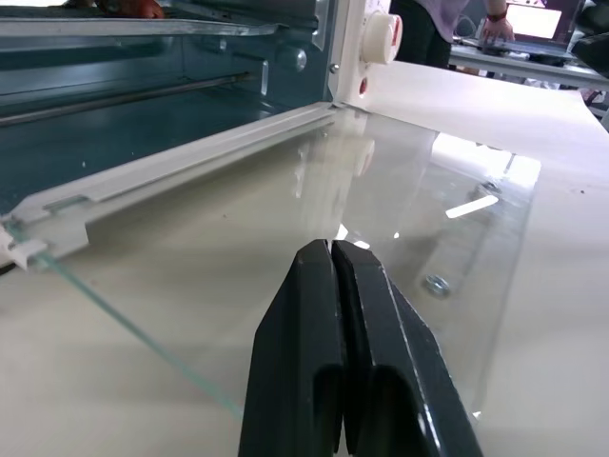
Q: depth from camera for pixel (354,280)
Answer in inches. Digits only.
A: 2.9
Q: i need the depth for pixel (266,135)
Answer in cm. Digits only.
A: 23.7
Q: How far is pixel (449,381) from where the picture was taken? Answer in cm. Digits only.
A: 6.0
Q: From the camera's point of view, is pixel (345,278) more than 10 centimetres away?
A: no
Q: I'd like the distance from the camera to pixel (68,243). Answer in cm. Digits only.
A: 13.6
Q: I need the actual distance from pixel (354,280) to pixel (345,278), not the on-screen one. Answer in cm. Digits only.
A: 0.4
